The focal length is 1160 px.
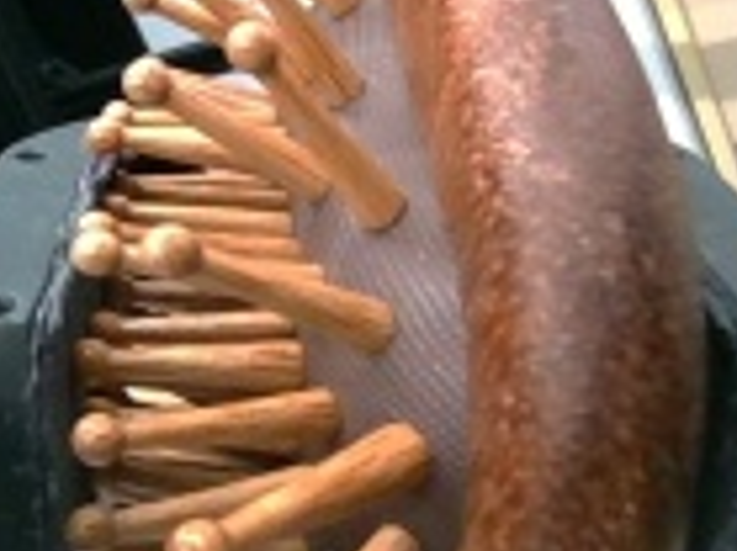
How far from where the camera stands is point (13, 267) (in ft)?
0.282

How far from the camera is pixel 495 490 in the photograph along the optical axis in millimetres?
70

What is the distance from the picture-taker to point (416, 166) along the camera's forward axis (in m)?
0.089

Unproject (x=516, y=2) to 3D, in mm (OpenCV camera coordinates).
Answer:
(10, -19, 78)

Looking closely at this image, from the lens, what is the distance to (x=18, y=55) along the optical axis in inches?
56.75

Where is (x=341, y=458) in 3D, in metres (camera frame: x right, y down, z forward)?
(-0.002, 0.013, 0.083)

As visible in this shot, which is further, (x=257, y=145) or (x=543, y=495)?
(x=257, y=145)

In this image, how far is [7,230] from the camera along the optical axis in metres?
0.091

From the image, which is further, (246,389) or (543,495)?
(246,389)

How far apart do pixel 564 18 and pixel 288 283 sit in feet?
0.093

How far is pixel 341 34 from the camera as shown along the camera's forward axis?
0.343 ft

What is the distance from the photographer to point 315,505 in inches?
3.18

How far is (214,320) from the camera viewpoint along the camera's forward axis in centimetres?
9.4

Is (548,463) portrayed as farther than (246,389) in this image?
No

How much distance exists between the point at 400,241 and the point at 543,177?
0.019m

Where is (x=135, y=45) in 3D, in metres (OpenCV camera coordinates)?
(-0.301, -0.296, 1.439)

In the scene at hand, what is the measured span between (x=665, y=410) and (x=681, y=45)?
1380 mm

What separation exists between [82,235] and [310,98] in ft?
0.070

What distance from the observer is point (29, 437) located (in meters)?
0.081

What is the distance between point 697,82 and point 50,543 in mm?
1402
